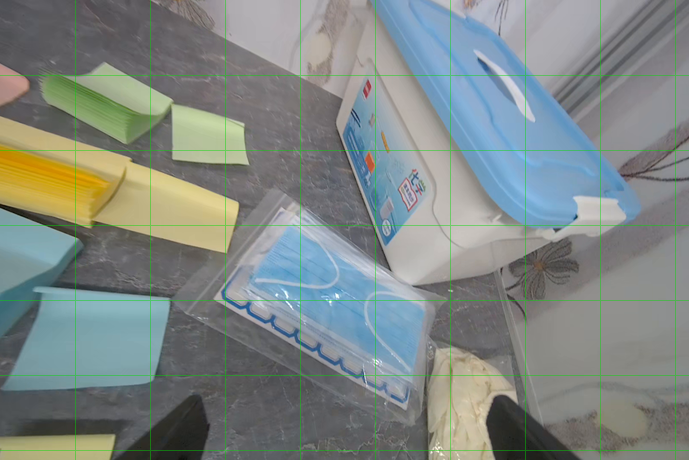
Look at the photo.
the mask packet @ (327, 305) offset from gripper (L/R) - 2.1 centimetres left
